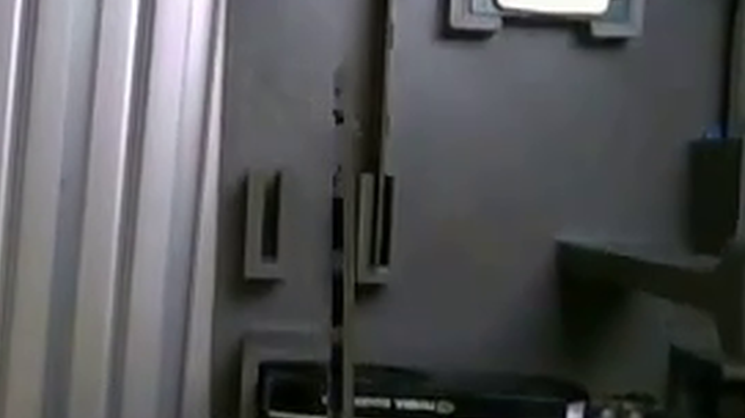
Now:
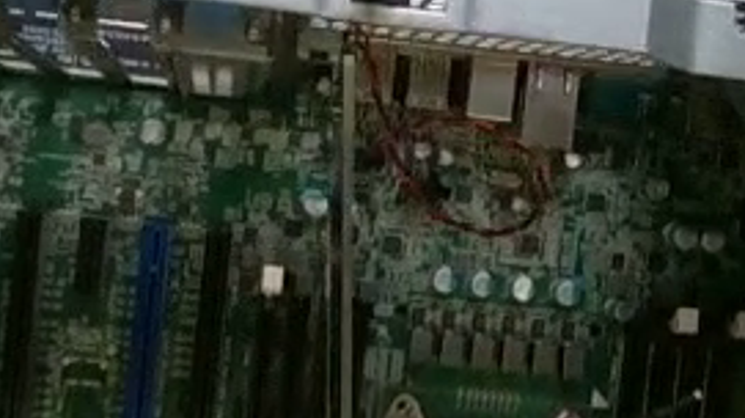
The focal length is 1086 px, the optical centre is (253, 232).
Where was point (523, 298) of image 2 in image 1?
out of view
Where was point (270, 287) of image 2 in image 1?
out of view
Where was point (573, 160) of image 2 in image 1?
out of view
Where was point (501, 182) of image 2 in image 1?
out of view
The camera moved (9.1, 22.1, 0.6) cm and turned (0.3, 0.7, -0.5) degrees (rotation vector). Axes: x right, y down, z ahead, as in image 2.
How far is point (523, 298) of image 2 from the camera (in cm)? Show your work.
In image 1: out of view, so can't triangulate
Depth by eye ≈ 35.7 cm
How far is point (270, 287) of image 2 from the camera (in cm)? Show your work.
In image 1: out of view, so can't triangulate
Depth by eye ≈ 34.7 cm
